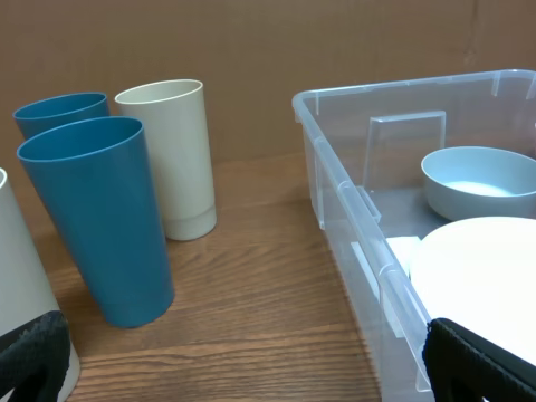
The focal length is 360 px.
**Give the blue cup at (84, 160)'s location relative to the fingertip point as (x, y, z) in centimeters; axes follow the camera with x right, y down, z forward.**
[-10.5, -6.1, 13.5]

